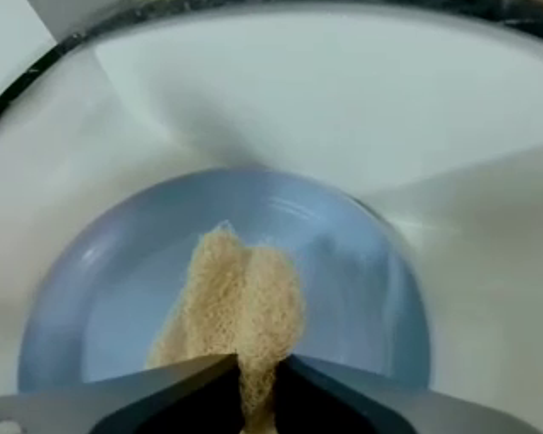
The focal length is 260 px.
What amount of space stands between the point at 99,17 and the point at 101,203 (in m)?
0.165

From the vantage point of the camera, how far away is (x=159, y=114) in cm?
23.0

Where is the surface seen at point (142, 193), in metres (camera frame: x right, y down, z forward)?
(-0.109, -0.021, 0.201)

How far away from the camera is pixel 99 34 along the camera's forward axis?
17.1cm

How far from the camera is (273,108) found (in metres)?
0.163

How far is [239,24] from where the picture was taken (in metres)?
0.127

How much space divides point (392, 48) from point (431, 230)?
10.9 cm

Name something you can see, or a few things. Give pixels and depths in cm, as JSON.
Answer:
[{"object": "sponge", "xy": [234, 310], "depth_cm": 9.8}, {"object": "plate", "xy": [354, 290], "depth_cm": 15.9}]

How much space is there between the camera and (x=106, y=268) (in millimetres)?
176

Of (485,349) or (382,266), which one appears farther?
(382,266)

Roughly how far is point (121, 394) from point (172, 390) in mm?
15

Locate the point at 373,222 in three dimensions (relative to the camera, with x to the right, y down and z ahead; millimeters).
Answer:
(66, 3, 161)

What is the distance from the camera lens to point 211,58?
0.512 ft

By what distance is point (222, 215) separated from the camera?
20.7 centimetres

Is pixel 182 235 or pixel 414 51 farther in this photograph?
pixel 182 235

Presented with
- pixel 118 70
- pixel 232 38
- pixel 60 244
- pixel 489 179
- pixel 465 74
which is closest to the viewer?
pixel 465 74

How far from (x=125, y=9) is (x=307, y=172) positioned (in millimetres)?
185

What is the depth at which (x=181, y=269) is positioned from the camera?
0.608 ft
